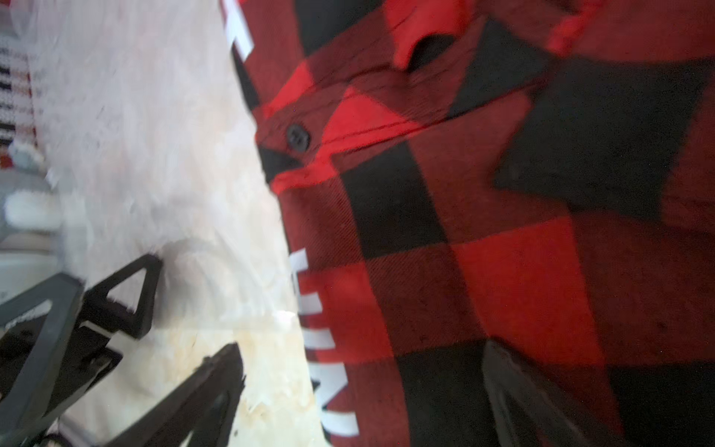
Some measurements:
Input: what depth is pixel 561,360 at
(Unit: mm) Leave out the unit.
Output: 74
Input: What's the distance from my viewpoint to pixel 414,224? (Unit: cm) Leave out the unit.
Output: 9.2
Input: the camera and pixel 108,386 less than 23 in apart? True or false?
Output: true
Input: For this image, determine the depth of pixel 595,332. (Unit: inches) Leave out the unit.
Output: 2.8
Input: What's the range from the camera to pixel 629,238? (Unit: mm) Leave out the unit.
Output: 67
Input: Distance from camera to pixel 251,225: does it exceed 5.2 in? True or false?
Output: true
